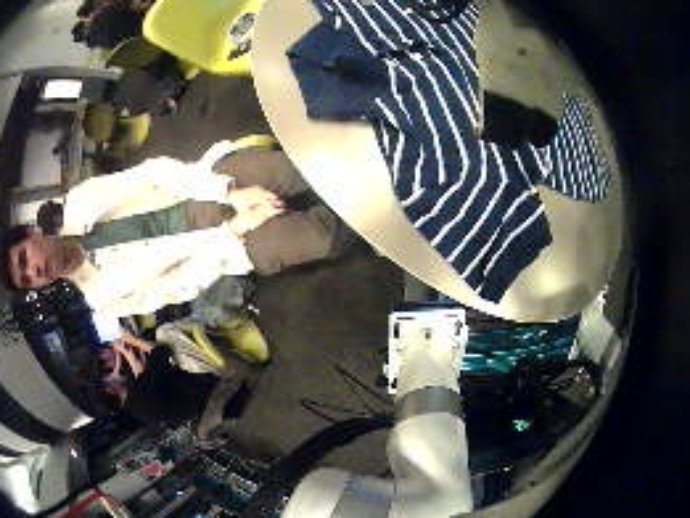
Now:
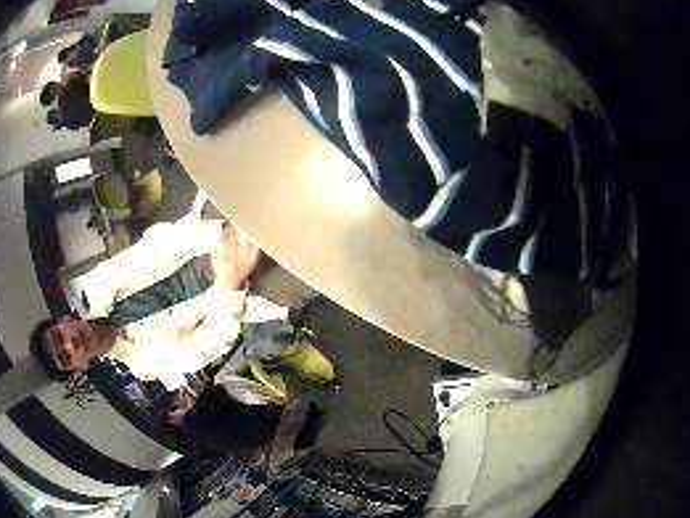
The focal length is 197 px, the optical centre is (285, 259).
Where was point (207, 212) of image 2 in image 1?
[220, 167]
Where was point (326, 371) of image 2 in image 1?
[261, 350]
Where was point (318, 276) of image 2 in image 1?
[353, 217]
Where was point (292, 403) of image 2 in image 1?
[227, 374]
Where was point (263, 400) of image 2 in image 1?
[201, 368]
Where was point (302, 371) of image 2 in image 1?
[238, 346]
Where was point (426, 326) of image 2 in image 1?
[401, 251]
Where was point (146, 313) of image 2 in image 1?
[123, 240]
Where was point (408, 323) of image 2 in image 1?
[393, 249]
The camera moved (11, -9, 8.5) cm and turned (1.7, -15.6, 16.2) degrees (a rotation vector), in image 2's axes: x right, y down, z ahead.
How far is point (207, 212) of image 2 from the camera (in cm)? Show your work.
In image 1: (220, 167)
Lens distortion: too large to triangulate
Estimated depth ~ 53.4 cm
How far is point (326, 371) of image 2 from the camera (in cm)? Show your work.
In image 1: (261, 350)
Lens distortion: too large to triangulate
Estimated depth ~ 132.8 cm
